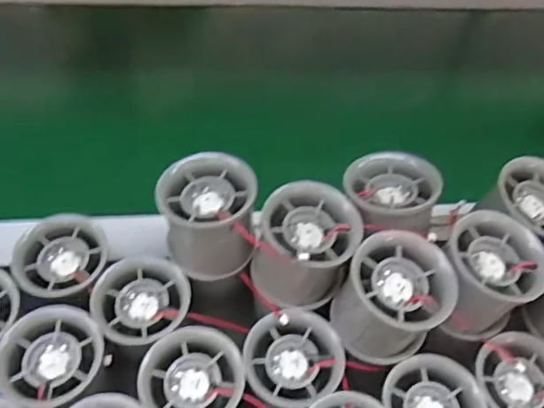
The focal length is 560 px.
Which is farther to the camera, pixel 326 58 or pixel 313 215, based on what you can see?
pixel 326 58

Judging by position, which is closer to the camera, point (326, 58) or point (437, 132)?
point (326, 58)

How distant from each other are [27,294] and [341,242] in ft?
0.614

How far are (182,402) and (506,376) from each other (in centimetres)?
18.8

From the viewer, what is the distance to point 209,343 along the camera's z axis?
32.2 cm

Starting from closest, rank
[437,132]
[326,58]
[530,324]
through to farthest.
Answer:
[530,324]
[326,58]
[437,132]

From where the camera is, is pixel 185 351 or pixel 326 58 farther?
pixel 326 58

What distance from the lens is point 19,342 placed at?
1.024 ft

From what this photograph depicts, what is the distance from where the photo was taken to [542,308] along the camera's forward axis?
336mm

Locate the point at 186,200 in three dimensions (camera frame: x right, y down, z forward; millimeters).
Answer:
(-50, -2, 325)

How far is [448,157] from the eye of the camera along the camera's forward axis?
145.5 cm

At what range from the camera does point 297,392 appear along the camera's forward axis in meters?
0.312

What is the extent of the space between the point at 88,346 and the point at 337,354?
0.142 m

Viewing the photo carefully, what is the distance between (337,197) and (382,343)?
87mm

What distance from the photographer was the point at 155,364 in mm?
311

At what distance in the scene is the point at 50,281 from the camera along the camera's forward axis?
34.1 centimetres

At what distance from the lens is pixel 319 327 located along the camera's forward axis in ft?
1.081

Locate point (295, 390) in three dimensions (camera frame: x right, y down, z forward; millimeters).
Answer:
(13, 105, 313)

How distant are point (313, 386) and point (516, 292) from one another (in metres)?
0.122

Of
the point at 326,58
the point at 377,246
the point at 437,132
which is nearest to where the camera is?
the point at 377,246

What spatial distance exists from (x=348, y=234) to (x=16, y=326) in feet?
0.634

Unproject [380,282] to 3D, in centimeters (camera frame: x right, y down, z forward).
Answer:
(5.9, 4.2, 30.2)

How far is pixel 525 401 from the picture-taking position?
31.9 cm
